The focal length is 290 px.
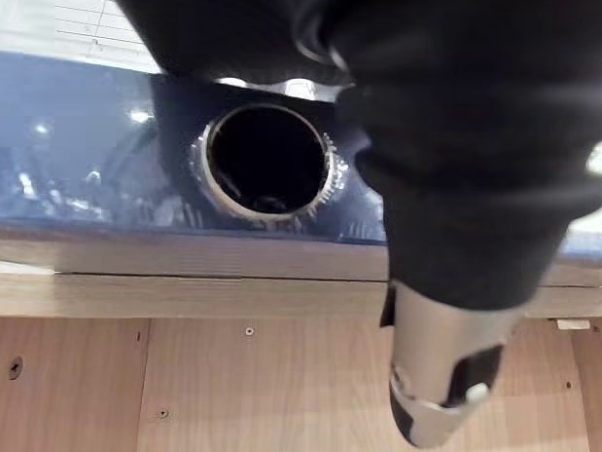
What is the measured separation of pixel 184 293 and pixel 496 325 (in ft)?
0.323

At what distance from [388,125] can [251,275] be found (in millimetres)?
91

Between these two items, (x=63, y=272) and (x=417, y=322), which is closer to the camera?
(x=417, y=322)

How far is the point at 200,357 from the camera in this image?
0.315 meters

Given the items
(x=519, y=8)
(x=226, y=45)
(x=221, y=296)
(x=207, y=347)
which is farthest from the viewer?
(x=207, y=347)

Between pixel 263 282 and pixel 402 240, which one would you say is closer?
pixel 402 240

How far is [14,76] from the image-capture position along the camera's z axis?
86 mm

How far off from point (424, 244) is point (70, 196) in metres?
0.067

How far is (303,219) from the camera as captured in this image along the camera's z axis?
0.088 m

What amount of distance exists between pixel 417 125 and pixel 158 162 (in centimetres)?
5.1

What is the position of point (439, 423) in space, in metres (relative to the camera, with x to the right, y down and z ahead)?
(0.034, 0.049, 0.071)

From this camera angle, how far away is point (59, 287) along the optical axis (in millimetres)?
94

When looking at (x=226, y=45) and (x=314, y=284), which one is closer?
(x=226, y=45)

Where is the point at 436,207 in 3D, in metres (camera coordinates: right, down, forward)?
(0.023, -0.003, 0.048)

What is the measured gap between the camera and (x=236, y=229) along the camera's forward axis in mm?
71

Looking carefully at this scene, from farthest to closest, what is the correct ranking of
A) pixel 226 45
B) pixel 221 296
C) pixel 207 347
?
pixel 207 347, pixel 221 296, pixel 226 45

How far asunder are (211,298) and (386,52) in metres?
0.107

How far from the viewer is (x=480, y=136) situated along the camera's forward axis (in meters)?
0.043

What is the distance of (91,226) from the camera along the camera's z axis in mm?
59

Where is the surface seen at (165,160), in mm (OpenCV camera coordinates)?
(-28, -14, 64)

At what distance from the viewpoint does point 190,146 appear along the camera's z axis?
0.069 meters

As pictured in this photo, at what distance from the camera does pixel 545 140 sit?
4.0 centimetres
